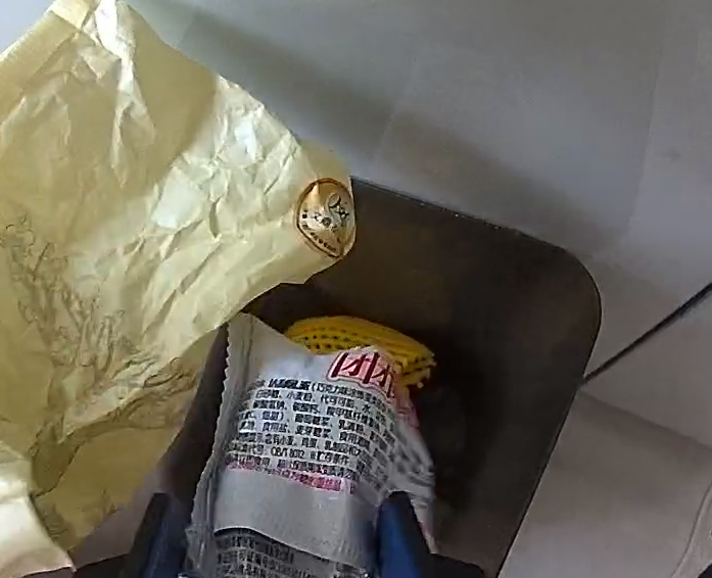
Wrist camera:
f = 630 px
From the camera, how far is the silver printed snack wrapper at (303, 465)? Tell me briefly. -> 4.5 inches from the camera.
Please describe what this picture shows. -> A gripper is positioned around a printed package above a dark, round-cornered container, with a yellow mesh item behind the package and a large pale yellow sheet of paper or bag to the left.
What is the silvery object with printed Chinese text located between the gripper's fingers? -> A printed food wrapper
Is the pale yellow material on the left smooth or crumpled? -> The pale yellow material is crumpled.
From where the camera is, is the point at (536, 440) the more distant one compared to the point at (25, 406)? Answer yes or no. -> Yes
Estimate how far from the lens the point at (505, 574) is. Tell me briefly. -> Depth: 19.9 inches.
